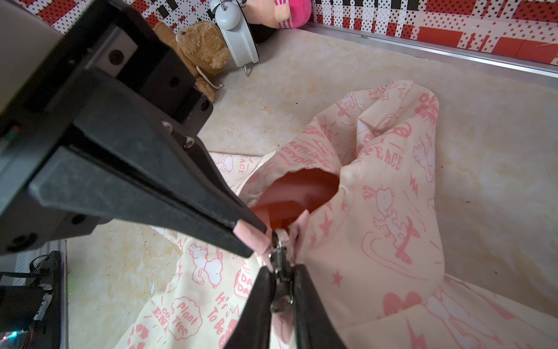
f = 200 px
Compare the point at x=145, y=302 with the point at x=83, y=36: which one is closer to the camera?
Answer:
The point at x=83, y=36.
Compare the point at x=395, y=35 with the point at x=117, y=208: which one is closer to the camera?
Answer:
The point at x=117, y=208.
Compare the point at x=501, y=154 with the point at x=436, y=67: which one is closer to the camera?
Answer:
The point at x=501, y=154.
